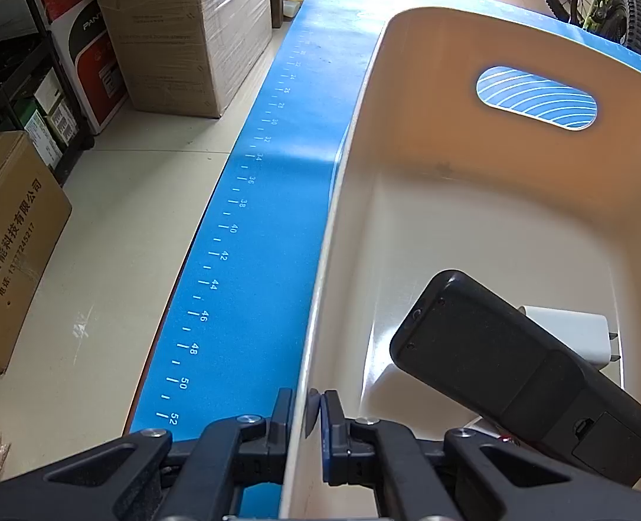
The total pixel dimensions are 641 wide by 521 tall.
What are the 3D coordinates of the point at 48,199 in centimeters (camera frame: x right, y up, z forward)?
(-52.3, 12.8, 73.2)

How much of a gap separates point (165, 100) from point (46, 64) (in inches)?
11.93

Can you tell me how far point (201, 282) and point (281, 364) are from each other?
0.226 ft

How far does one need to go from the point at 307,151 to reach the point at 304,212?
0.054m

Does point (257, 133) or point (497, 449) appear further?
point (257, 133)

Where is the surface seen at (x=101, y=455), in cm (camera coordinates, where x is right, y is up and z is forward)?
(-4.3, -3.7, 7.3)

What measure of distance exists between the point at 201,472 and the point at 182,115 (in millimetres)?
1030

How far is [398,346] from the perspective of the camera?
0.175 metres

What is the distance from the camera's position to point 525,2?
1.443 metres

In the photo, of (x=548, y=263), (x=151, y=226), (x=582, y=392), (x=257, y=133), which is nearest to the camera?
(x=582, y=392)

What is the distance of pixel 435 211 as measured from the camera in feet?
0.895

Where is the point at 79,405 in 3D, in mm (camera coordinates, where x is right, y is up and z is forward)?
(-398, -234, 624)

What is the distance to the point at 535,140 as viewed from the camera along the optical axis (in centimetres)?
25.3

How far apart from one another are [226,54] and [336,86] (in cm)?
66.9

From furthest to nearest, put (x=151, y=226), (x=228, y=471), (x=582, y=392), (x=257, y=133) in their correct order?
(x=151, y=226)
(x=257, y=133)
(x=582, y=392)
(x=228, y=471)

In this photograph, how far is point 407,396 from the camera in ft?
0.681

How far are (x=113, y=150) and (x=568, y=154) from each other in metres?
0.942

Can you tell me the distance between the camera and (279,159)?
30.0 centimetres

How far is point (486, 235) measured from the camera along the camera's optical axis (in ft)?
0.871

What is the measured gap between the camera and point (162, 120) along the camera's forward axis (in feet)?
3.178

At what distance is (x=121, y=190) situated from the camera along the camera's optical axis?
33.81 inches

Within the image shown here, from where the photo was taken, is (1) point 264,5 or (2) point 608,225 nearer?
(2) point 608,225

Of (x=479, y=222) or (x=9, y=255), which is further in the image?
(x=9, y=255)
